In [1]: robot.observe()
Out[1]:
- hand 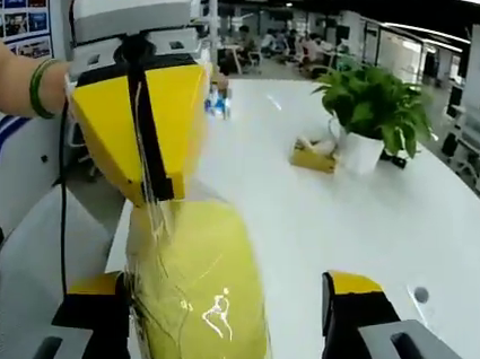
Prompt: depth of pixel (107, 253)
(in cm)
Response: 41.8

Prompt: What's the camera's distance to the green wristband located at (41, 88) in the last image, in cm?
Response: 18.0

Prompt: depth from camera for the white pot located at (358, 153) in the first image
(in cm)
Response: 62.5

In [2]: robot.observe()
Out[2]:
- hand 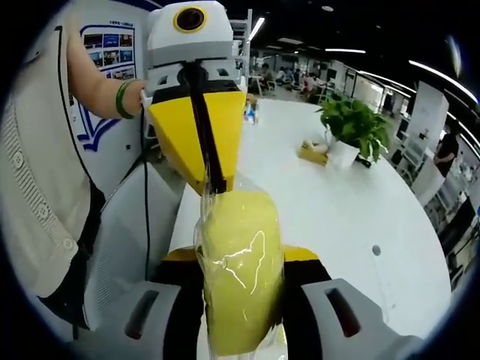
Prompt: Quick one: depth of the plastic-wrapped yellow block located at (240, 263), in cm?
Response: 6.1

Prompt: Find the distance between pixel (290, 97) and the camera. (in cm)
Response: 452.7

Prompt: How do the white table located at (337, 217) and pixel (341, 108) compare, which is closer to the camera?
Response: white table located at (337, 217)

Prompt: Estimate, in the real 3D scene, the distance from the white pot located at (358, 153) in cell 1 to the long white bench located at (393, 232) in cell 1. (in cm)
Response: 24.9

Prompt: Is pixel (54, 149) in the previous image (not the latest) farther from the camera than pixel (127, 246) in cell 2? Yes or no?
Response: Yes.

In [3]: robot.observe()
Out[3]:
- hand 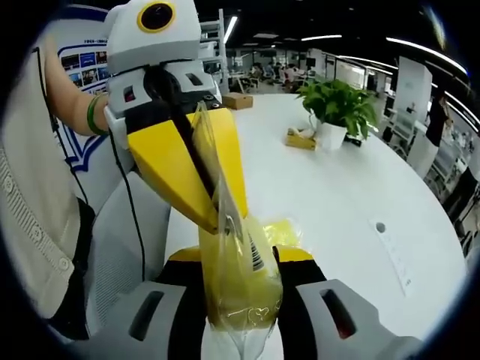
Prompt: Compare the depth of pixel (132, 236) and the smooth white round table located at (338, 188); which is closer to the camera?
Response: pixel (132, 236)

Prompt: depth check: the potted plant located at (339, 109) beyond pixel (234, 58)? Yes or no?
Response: No.

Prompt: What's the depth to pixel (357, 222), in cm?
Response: 34.9

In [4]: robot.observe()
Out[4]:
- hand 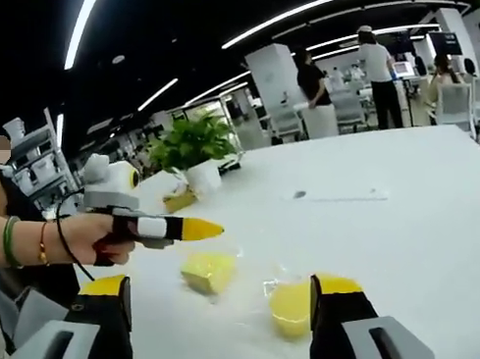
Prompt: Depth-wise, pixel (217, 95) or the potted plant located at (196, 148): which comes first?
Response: potted plant located at (196, 148)

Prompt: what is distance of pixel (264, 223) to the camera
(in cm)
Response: 50.6

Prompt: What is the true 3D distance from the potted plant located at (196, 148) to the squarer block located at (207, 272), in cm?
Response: 55.0

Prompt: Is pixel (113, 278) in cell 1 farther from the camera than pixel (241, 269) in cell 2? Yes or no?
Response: Yes.

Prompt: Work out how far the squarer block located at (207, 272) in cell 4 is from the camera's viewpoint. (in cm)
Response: 34.2

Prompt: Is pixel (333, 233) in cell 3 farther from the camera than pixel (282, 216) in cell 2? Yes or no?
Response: No.

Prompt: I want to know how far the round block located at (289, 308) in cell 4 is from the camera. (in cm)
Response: 22.8

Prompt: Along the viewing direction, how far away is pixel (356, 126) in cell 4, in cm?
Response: 276.7

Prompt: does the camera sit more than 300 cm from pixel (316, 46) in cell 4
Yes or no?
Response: Yes.

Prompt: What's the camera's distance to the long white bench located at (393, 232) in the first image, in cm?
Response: 47.6

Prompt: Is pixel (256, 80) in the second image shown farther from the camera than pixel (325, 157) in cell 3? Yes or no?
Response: Yes.

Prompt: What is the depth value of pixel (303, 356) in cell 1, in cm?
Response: 27.4

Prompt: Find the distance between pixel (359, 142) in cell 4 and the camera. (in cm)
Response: 79.1

